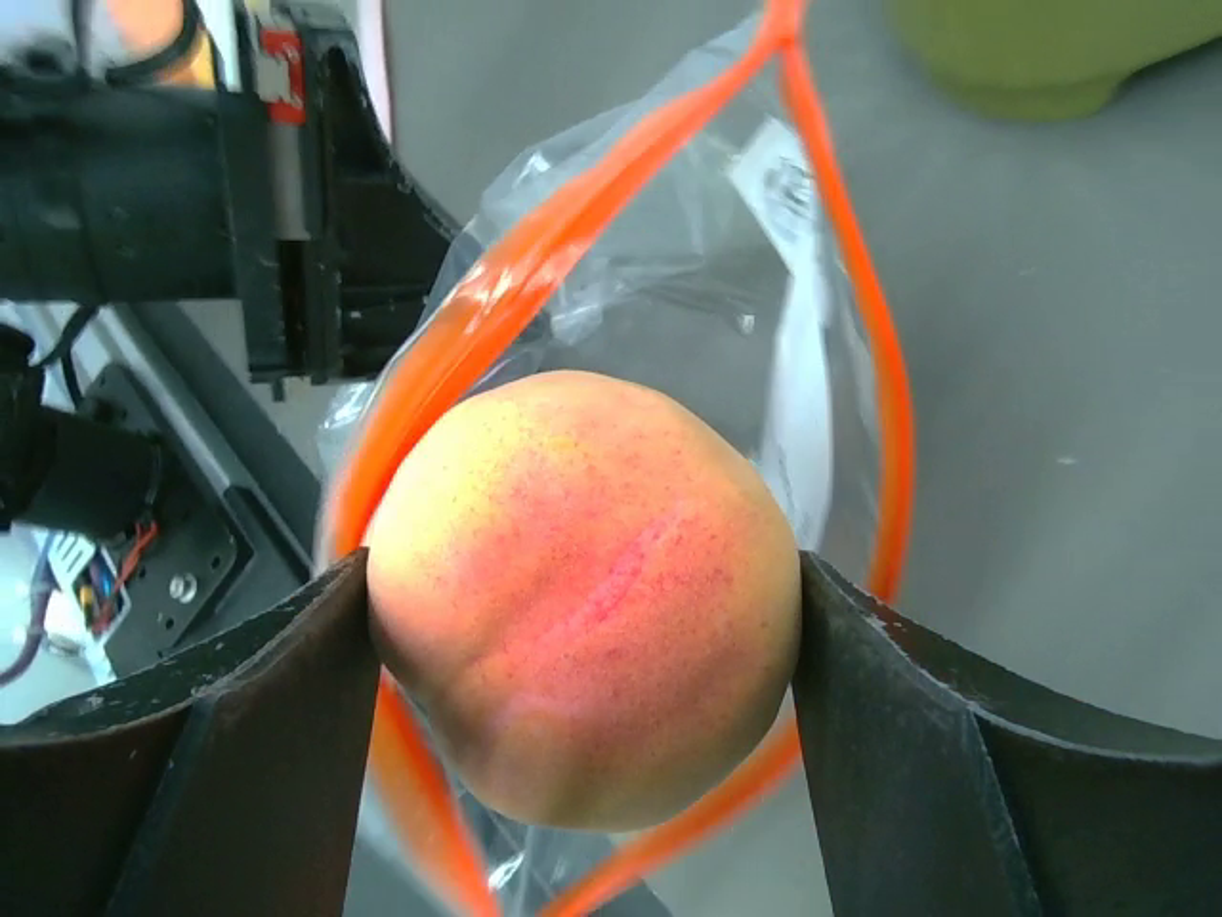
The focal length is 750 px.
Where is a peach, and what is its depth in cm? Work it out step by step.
Pixel: (583, 562)
Opposite edges: (467, 402), (710, 788)
Apparent size = √((710 - 467)² + (788 - 402)²) = 456 px
True size ≈ 7.2 cm
Distance from the camera = focal length · true size / apparent size = 750 · 7.2 / 456 = 11.8 cm
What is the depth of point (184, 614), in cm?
37.3
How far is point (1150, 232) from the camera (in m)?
0.236
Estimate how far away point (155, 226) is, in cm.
18.7
